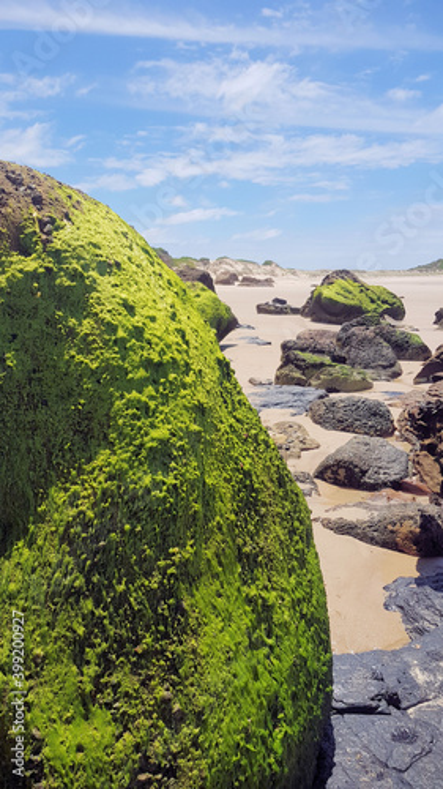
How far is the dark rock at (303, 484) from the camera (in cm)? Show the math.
Edges: (295, 471), (310, 497)
Real size ≈ 30.3 cm
Apparent size = √((310 - 295)² + (497 - 471)²) = 30 px
Focal length ≈ 630 px
Distance from the camera = focal length × real size / apparent size = 630 × 30.3 / 30 = 636.3 cm
